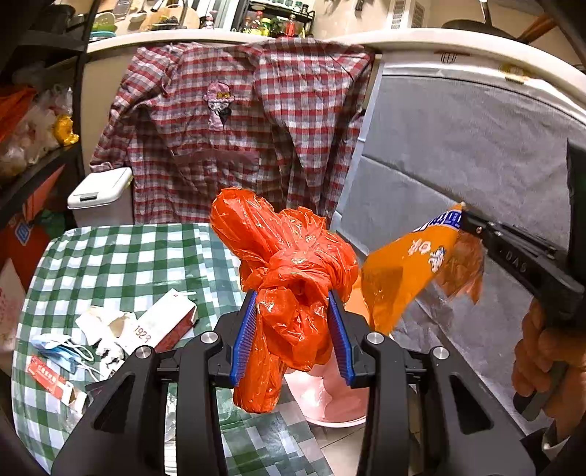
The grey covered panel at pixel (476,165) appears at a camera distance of 9.2 inches.
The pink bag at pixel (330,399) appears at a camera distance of 17.1 inches.
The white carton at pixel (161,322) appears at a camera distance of 9.4 inches.
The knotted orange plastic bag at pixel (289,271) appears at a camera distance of 4.6 inches.
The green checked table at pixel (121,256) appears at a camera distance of 13.6 inches.
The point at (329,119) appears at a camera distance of 17.6 inches.
